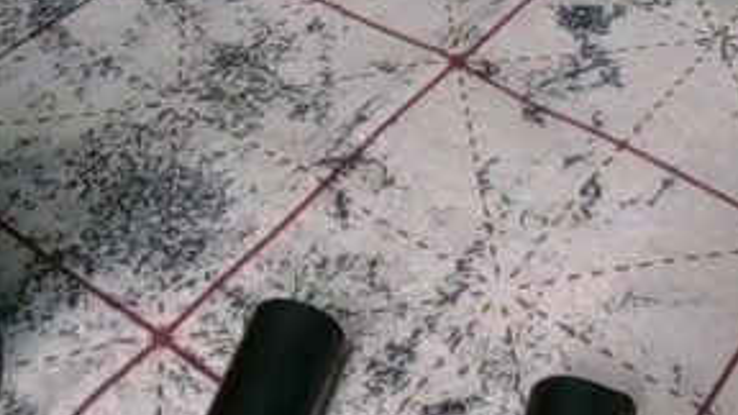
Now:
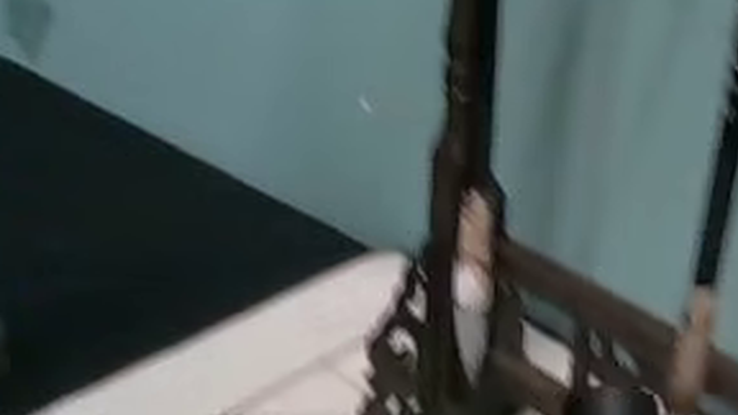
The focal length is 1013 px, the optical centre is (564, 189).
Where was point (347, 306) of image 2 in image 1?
out of view
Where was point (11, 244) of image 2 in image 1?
out of view
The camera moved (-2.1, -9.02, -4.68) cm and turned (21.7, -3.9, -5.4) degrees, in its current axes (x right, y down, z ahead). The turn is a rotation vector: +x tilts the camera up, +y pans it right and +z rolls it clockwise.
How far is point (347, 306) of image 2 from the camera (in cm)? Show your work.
Same point in image 1: out of view, so can't triangulate
Depth ≈ 44.7 cm
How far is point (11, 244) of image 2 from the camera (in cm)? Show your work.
Same point in image 1: out of view, so can't triangulate
Depth ≈ 46.9 cm
